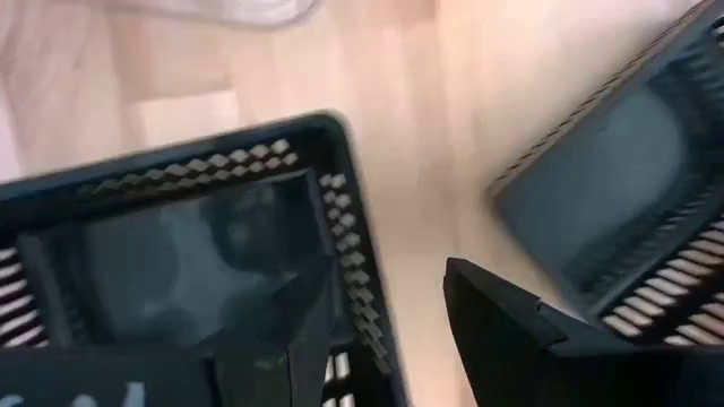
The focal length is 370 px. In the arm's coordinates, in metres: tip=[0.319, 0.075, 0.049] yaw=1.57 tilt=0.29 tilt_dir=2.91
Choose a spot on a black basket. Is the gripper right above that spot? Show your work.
Black basket: pixel (51, 315)
Going straight down, the gripper lands at: (375, 236)
Gap right in the image ≈ -0.138 m
Gap up in the image ≈ -0.032 m
Image right, in the arm's axes = (cos(yaw), sin(yaw)) = (cos(1.57), sin(1.57)) = (0.001, 1.000)
Image up, in the arm's axes = (-sin(yaw), cos(yaw)) = (-1.000, 0.001)
Move = gap right * image right + gap up * image up = -0.138 * (0.001, 1.000) + (-0.032) * (-1.000, 0.001) = (0.032, -0.138) m
New position = tip + move = (0.319, 0.075) + (0.032, -0.138) = (0.351, -0.063) m
Length of the move = sqrt(0.032^2 + (-0.138)^2) = 0.142 m
Lined up (within 0.02 m)? 0.142 >= 0.02, so no
